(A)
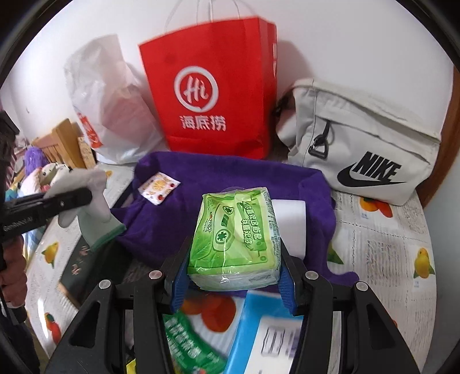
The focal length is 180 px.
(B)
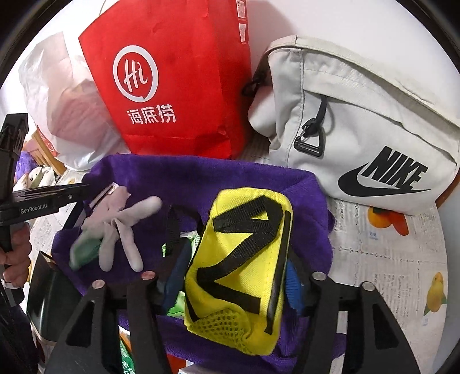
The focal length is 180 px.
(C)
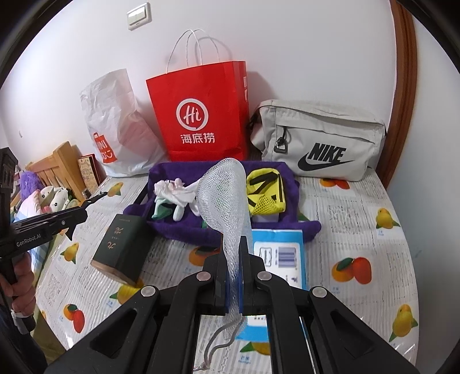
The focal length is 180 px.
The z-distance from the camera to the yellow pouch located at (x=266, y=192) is 12 in.
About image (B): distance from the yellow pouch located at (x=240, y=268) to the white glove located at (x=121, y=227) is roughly 6 in
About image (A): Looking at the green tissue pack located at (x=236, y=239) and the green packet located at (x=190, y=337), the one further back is the green packet.
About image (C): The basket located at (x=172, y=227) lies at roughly 12 in from the camera.
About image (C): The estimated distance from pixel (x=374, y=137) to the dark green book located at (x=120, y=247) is 23 in.
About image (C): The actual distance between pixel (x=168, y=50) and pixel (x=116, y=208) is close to 19 in.
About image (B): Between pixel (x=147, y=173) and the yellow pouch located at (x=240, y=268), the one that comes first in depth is the yellow pouch located at (x=240, y=268).
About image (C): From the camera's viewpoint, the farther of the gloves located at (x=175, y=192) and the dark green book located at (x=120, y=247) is the gloves.
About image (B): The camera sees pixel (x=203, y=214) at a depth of 8 in.
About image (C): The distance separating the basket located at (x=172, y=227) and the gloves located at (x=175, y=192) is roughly 3 in.
